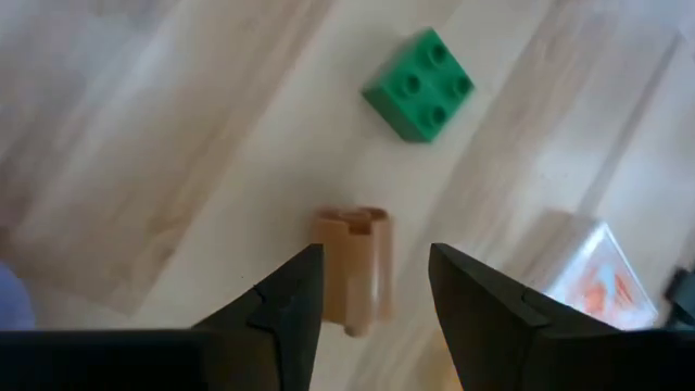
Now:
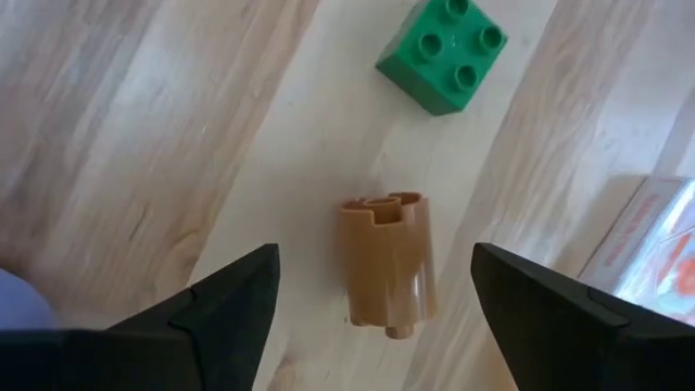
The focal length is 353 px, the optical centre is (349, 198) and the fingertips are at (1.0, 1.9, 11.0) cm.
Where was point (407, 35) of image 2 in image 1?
[393, 72]
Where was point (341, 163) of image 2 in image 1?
[321, 174]
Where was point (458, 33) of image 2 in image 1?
[436, 78]
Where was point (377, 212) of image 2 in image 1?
[351, 224]
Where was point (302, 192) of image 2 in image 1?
[282, 197]
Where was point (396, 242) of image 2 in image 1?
[364, 252]
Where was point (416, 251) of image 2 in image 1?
[379, 261]
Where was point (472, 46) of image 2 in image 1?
[446, 90]
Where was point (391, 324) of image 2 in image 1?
[349, 323]
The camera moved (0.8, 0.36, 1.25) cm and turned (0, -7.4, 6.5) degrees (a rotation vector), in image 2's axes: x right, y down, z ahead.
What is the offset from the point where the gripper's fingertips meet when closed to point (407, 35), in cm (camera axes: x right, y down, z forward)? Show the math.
In image 1: (393, 72)
Lens distortion: small
Without the rotation = (393, 72) rotated by (0, 7.4, -6.5) degrees = (425, 62)
Disparity in y = 62 - 35 = 27 px
Pixels from centre = 62 - 198 = -136 px
Depth = (focal length * move down - pixels from centre * move ahead) / disparity = (353 * 0.36 - (-136) * 1.25) / 27 = (127.08 - (-170)) / 27 = 297.08 / 27 = 11.0 cm
Right of the camera = (x - centre x) * depth / focal length = (407 - 349) * 11.0 / 353 = 1.8 cm
Down from the camera = (y - centre y) * depth / focal length = (35 - 198) * 11.0 / 353 = -5.1 cm
From the fingertips = (right, down, depth) - fingertips = (1.8, -5.1, 11.0) - (1.0, 1.9, 11.0) = (0.8, -7.0, 0.0) cm
Between the fingers? no
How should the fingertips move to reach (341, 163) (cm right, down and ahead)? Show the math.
In image 1: (321, 174)
Lens distortion: small
Without the rotation = (321, 174) rotated by (0, 7.4, -6.5) degrees = (364, 175)
Disparity in x = 364 - 341 = 23 px
Pixels from centre = 364 - 349 = 15 px
Depth = (focal length * move right - pixels from centre * move ahead) / disparity = (353 * 0.8 - 15 * 1.25) / 23 = (282.4 - 18.75) / 23 = 263.65 / 23 = 11.5 cm
Right of the camera = (x - centre x) * depth / focal length = (341 - 349) * 11.5 / 353 = -0.3 cm
Down from the camera = (y - centre y) * depth / focal length = (163 - 198) * 11.5 / 353 = -1.1 cm
From the fingertips = (right, down, depth) - fingertips = (-0.3, -1.1, 11.5) - (1.0, 1.9, 11.0) = (-1.3, -3.0, 0.5) cm
Between the fingers? no
